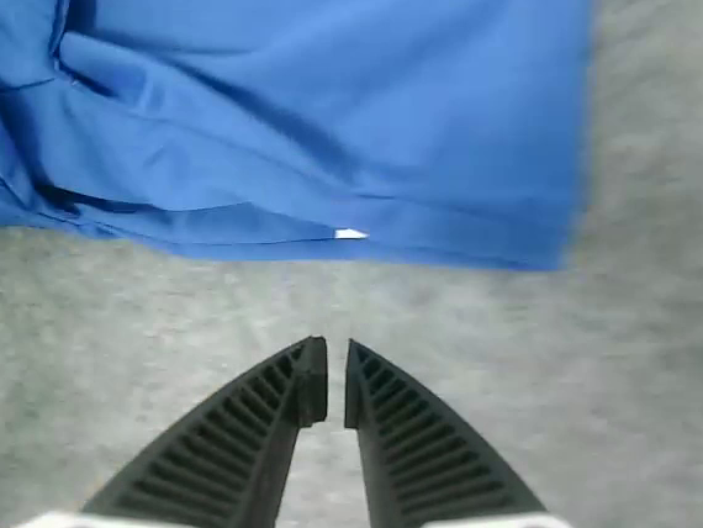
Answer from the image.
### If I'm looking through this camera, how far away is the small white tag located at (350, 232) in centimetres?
Approx. 20.9 cm

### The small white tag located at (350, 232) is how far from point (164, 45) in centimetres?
Approx. 10.1 cm

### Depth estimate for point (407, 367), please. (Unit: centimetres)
Approx. 21.3 cm

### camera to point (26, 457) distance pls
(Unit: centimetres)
Approx. 22.8 cm

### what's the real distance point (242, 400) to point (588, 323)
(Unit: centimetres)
Approx. 14.9 cm

